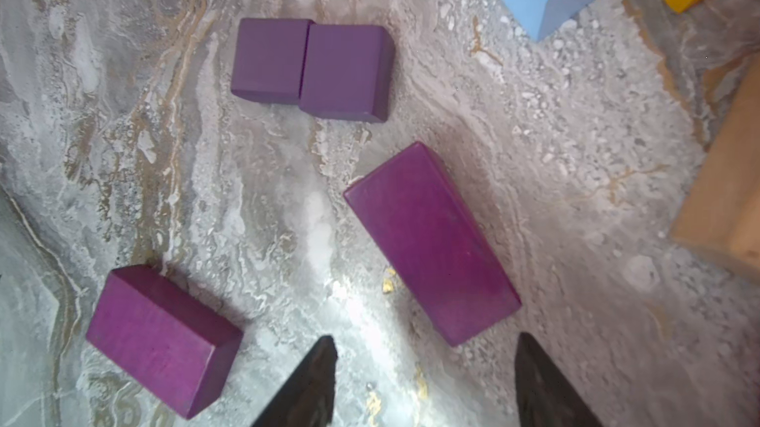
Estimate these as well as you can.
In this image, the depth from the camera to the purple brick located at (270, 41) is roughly 12.6 cm.
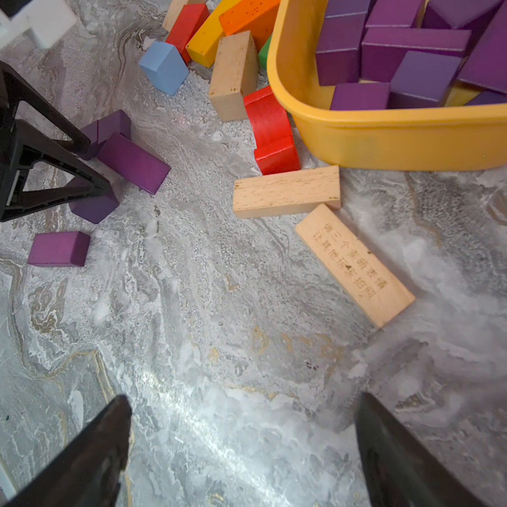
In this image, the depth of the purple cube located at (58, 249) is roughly 26.2 cm.
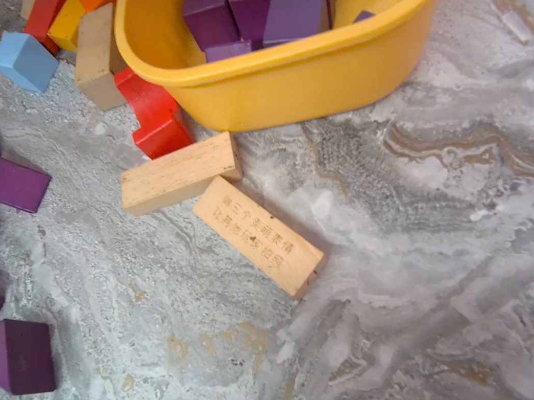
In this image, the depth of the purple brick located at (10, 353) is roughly 19.3 cm.
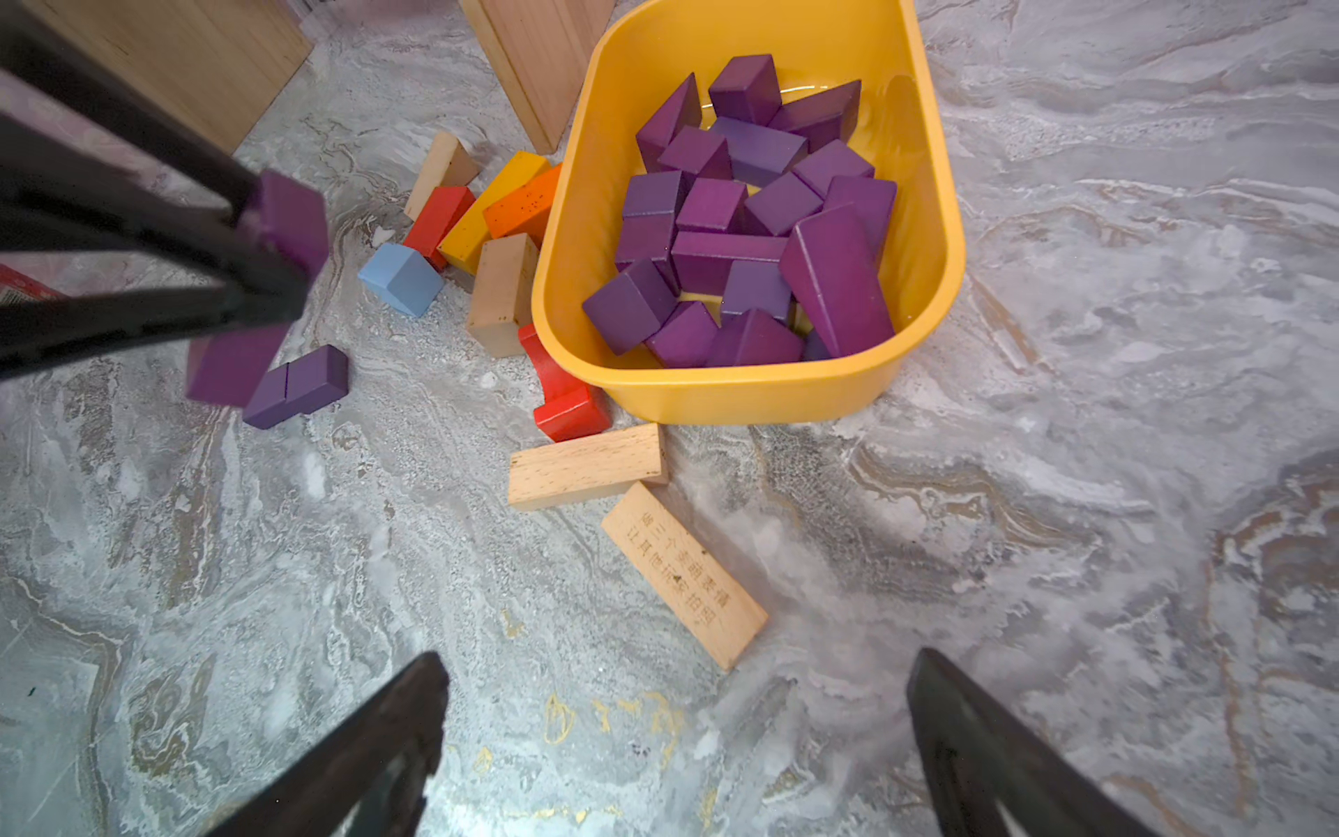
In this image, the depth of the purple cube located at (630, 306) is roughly 21.8 cm.
